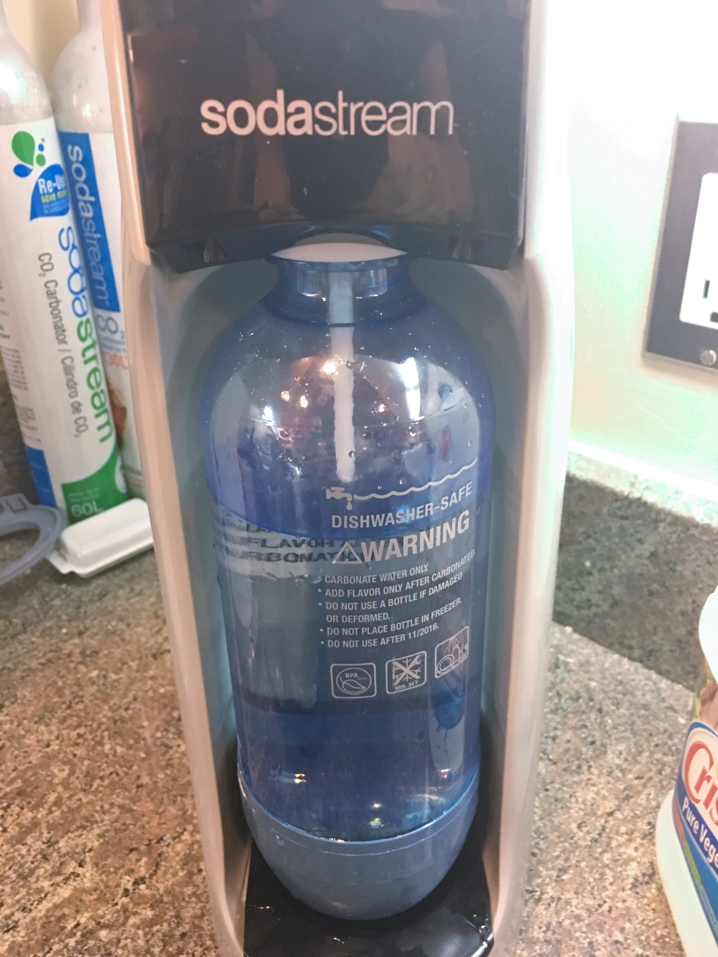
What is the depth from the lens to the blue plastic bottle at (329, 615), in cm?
26.0
